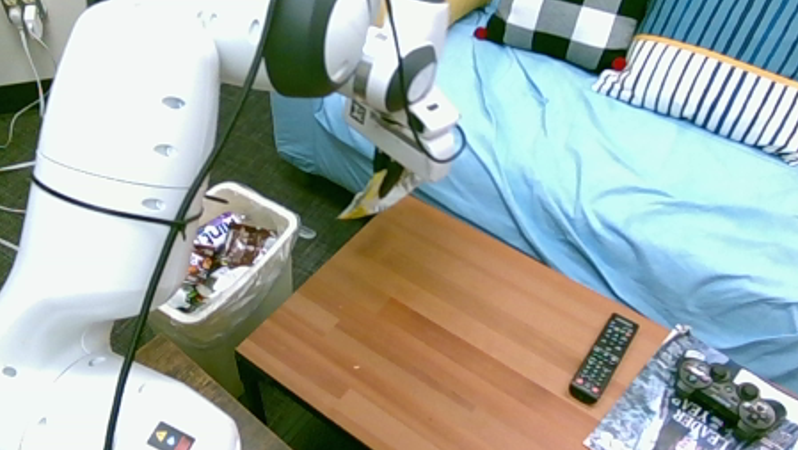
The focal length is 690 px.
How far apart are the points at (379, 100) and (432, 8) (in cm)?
13.7
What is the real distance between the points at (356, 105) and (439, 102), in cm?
14.6
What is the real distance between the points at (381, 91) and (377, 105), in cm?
2.7
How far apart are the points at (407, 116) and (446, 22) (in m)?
0.136
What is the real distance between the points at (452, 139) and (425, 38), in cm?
16.9
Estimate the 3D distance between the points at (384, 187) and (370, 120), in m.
0.115
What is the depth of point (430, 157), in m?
0.978
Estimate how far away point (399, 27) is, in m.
0.863
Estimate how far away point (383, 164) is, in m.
1.086
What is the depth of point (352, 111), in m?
1.080
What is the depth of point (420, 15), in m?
0.870
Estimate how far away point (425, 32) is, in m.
0.871
